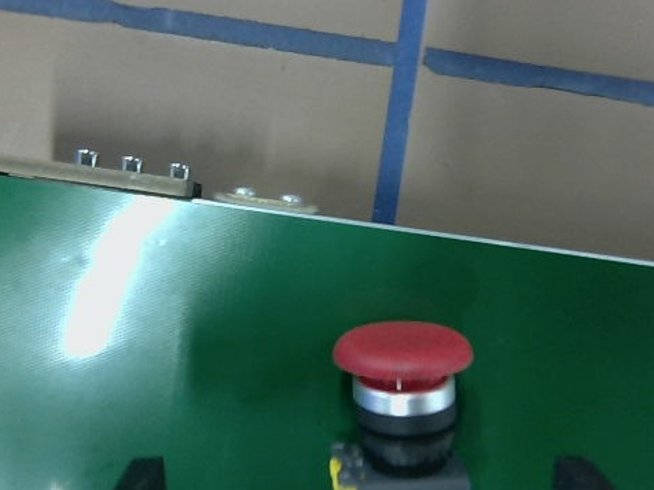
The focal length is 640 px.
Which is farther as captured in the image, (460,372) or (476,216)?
(476,216)

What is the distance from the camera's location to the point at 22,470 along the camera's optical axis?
0.20 m

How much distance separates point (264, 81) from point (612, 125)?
148mm

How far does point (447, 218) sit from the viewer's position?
271 mm

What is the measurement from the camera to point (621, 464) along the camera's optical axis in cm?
21.4

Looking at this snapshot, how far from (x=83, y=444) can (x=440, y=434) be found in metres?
0.11

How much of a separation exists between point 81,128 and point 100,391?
11.5 centimetres

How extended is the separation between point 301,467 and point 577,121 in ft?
0.59

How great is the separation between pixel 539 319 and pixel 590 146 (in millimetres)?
102

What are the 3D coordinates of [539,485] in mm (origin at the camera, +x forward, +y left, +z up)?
(213, -70, -80)

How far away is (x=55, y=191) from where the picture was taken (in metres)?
0.19

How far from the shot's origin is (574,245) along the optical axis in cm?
27.5

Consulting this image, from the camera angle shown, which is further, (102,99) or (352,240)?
(102,99)

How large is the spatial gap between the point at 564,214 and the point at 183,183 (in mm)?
165

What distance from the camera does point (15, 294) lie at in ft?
0.64

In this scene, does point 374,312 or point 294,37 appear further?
point 294,37

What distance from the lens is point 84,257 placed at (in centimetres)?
19.6

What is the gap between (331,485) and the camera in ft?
0.68

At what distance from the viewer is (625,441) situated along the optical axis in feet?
0.70

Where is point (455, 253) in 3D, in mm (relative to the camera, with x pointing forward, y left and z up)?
(204, -41, -3)

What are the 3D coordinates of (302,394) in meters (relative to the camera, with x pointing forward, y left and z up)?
(0.205, 0.008, -0.048)
